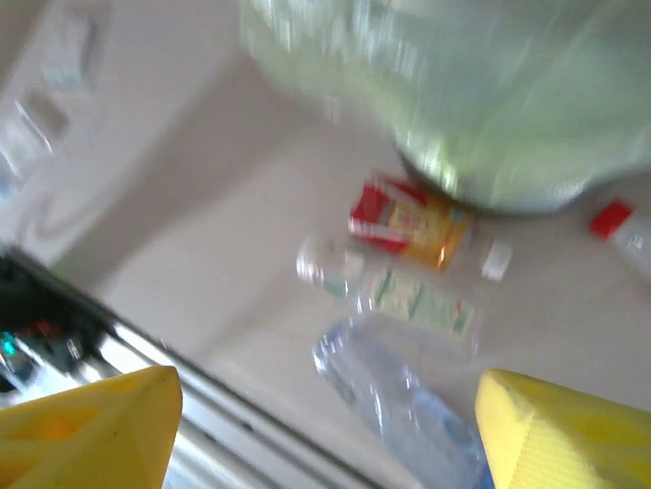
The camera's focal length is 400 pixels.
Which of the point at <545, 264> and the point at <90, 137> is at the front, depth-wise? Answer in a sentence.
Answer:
I'd say the point at <545, 264>.
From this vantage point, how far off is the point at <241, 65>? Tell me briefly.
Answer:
Close to 46.4 centimeters.
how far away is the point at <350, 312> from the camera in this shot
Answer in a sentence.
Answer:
The camera is 37.5 centimeters from the point at <350, 312>.
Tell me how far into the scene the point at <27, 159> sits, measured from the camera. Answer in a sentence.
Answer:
That's 52.9 centimeters.
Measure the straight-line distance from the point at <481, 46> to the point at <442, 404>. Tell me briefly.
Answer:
Best guess: 31.2 centimeters.
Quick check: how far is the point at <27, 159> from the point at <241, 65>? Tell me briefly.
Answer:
32.1 centimeters
